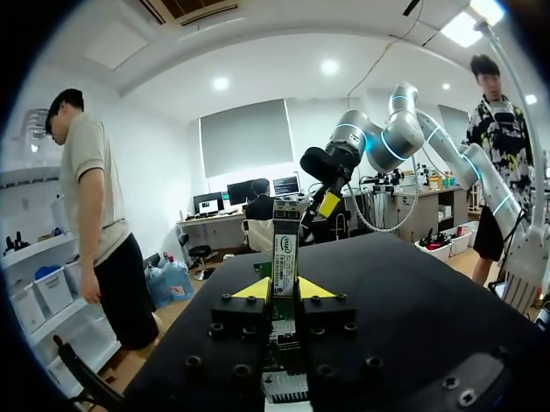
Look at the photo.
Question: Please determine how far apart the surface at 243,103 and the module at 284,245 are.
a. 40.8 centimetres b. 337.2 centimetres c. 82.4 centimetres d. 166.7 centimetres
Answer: b

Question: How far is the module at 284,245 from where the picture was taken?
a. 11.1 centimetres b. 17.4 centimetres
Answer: a

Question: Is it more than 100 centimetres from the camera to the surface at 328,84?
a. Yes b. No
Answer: a

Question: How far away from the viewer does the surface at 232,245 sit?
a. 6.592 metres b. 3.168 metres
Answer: b

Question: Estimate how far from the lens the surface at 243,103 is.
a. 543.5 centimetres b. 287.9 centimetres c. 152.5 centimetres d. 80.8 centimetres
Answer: b

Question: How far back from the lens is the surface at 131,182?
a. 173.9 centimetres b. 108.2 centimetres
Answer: a

